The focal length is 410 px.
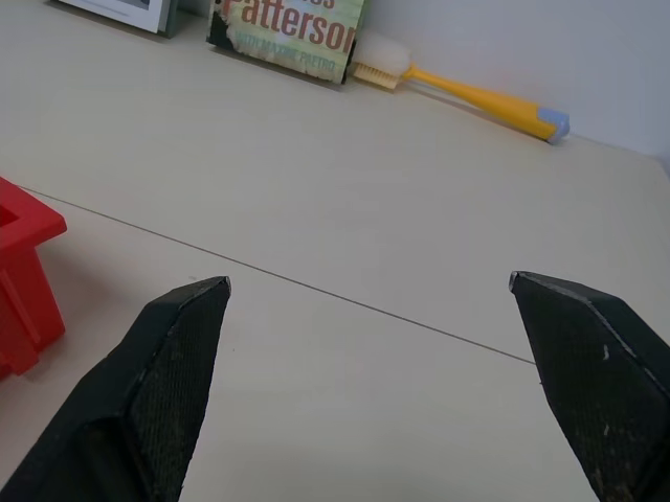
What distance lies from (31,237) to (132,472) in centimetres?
13.5

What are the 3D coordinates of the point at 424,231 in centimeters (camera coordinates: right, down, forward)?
(7.6, -1.6, 33.1)

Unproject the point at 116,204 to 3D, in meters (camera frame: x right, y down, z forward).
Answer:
(-0.143, -0.031, 0.275)

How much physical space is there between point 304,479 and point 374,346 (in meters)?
0.09

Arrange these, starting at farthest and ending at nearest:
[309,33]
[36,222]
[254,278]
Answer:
[309,33]
[254,278]
[36,222]

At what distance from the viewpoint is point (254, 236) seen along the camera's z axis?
0.924ft

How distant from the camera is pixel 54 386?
18.6cm

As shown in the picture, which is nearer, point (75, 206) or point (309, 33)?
point (75, 206)

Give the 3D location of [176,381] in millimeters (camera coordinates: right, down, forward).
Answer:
(-26, 22, 70)

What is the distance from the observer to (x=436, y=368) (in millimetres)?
234

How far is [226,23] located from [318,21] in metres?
0.11

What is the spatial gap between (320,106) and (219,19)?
0.535ft

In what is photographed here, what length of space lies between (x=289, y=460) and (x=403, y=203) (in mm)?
236

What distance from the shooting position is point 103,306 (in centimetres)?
21.7

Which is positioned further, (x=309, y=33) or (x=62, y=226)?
(x=309, y=33)

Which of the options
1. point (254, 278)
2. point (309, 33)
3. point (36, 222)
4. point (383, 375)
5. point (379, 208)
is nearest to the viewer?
point (36, 222)

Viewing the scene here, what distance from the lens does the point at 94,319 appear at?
21.1 centimetres

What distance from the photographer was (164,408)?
66 millimetres

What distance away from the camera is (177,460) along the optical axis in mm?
70

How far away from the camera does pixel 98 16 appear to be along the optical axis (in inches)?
19.95

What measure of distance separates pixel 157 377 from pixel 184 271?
0.19 meters

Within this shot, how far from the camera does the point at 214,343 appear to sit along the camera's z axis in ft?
0.30
